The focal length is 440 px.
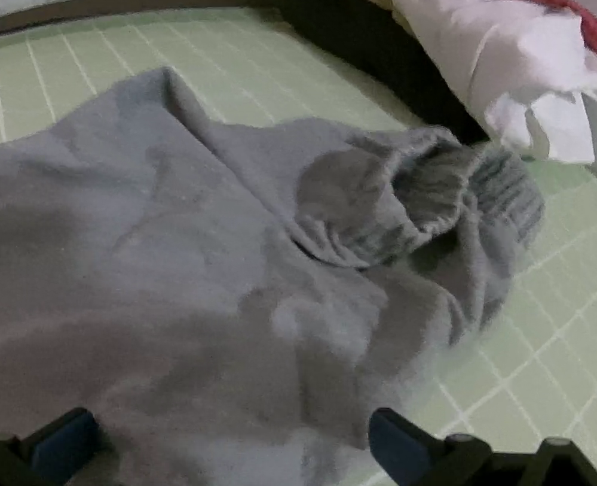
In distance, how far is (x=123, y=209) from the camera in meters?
0.206

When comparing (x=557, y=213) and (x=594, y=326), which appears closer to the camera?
(x=594, y=326)

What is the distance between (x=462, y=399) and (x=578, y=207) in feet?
0.983

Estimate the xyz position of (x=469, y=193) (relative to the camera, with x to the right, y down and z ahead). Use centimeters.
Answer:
(9.2, -2.8, 22.6)

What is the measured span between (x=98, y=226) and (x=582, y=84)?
362 mm

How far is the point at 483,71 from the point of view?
291 millimetres

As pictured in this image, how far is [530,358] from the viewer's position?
225mm

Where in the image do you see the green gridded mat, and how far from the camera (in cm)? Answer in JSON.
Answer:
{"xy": [585, 366], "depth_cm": 23.4}

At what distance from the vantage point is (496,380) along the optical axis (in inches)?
8.17

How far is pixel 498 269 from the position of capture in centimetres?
22.5

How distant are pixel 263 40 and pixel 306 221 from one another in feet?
1.028

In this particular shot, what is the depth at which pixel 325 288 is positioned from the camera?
198 mm

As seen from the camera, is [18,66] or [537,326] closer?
[537,326]

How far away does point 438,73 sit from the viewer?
363 millimetres

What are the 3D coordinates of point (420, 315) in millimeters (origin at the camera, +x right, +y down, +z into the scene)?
(54, 30, 187)

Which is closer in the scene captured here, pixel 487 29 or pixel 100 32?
pixel 487 29

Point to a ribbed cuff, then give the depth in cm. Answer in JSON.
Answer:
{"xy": [424, 204], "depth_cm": 21.6}

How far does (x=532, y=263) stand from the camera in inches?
11.40

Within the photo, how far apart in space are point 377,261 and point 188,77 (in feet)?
0.791
